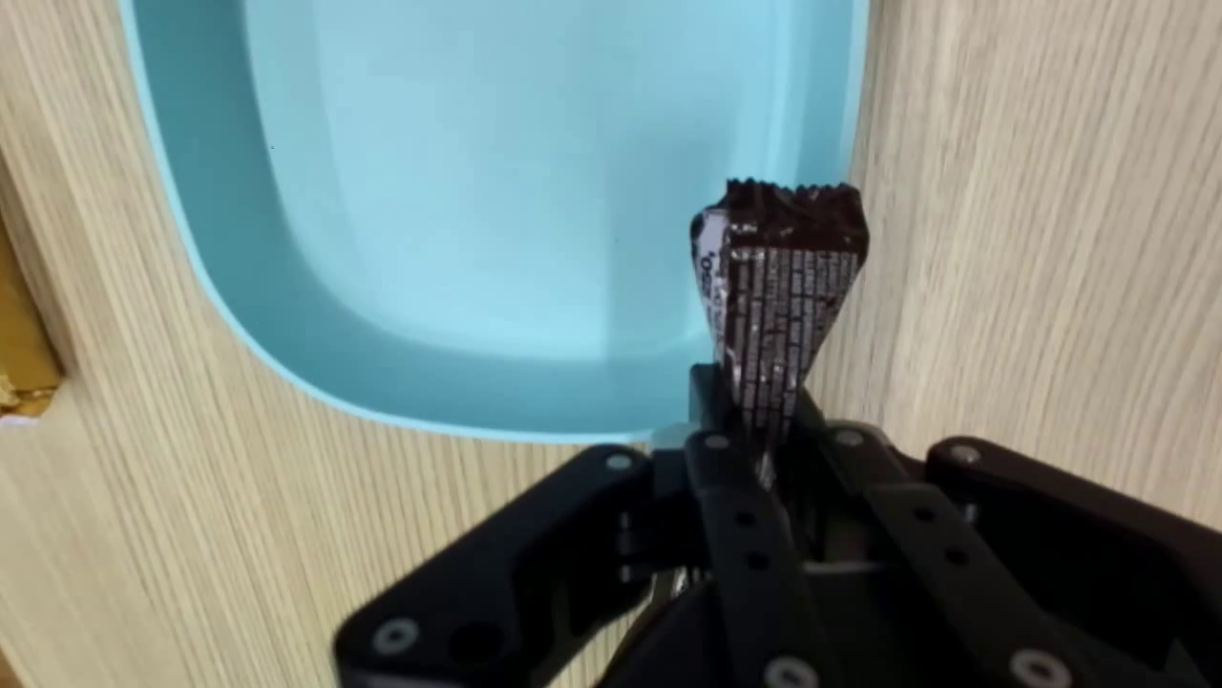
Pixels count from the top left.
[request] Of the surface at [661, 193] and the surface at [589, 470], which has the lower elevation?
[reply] It's the surface at [661, 193].
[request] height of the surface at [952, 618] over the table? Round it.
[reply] Its height is 15 centimetres.
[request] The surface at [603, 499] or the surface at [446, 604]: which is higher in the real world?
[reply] It's the surface at [446, 604].
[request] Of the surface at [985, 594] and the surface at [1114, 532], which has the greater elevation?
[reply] The surface at [985, 594] is higher.
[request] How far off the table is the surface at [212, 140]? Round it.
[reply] Its height is 2 centimetres.
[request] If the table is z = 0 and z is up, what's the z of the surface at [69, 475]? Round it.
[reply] It's 0 centimetres up.
